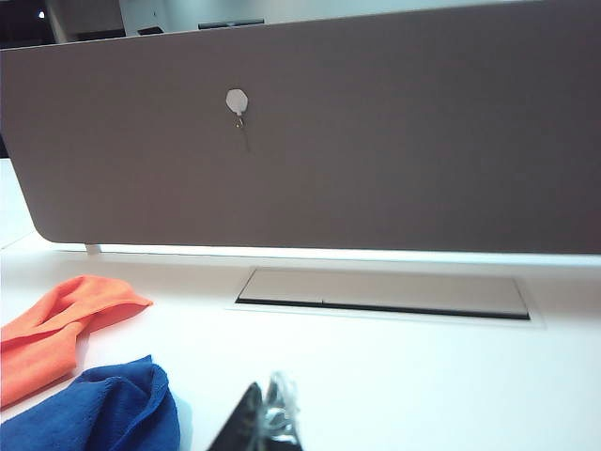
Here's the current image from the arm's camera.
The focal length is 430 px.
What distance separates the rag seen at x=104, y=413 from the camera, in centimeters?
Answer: I'd estimate 34.2 cm.
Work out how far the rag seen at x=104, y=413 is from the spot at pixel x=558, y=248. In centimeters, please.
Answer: roughly 58.1 cm
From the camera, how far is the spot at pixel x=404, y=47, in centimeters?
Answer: 52.1 cm.
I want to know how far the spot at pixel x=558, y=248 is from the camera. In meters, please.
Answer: Roughly 0.595 m.
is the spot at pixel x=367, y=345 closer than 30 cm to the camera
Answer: No.
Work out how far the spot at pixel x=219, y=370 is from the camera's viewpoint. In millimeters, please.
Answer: Close to 464 mm.
